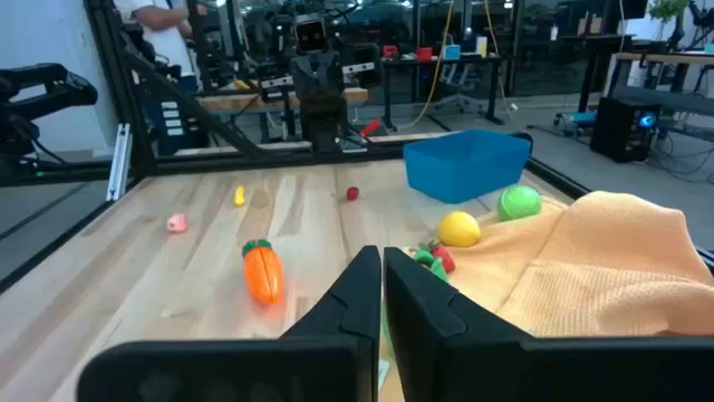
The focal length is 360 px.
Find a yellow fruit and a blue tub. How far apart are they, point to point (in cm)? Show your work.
Yellow fruit: at (457, 229), depth ~ 41.7 cm
Blue tub: at (464, 163), depth ~ 51.7 cm
Offset in the image plane ~ 9.4 cm
Depth offset = 51.7 - 41.7 = 10.0 cm
Straight-line distance = sqrt(offset in the image plane**2 + depth offset**2) = sqrt(9.4**2 + 10.0**2) = 13.7 cm
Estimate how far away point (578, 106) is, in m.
4.652
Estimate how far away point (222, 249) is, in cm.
45.2
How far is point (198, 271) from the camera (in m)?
0.410
